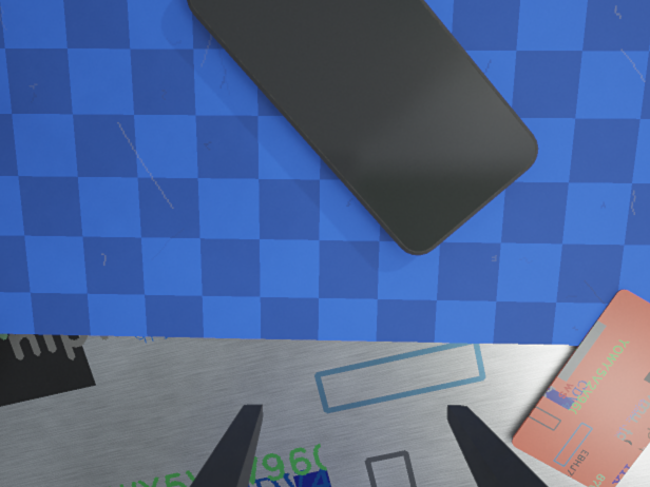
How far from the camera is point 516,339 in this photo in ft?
0.64

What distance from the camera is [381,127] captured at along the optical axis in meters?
0.17

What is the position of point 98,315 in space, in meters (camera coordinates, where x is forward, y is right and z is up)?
(0.196, -0.102, -0.032)

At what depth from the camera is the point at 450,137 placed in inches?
6.77

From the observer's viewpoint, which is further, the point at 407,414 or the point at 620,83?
the point at 407,414

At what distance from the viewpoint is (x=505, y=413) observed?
0.20 meters

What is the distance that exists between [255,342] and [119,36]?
14.0 cm

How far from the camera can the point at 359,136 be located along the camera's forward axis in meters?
0.17

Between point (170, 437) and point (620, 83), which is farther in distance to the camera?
point (170, 437)

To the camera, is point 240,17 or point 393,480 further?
point 393,480

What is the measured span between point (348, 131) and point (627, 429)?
0.18m

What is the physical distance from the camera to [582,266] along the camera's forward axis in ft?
0.61

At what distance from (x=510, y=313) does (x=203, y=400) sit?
145 millimetres

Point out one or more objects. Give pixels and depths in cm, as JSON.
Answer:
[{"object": "phone", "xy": [378, 100], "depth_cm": 17.0}, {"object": "card", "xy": [601, 398], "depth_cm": 19.7}]

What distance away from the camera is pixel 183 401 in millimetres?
204

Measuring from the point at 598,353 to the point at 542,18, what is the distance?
14.3cm

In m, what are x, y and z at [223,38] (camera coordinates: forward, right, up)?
(0.168, -0.039, 0.079)

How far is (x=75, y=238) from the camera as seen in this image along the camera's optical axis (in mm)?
191
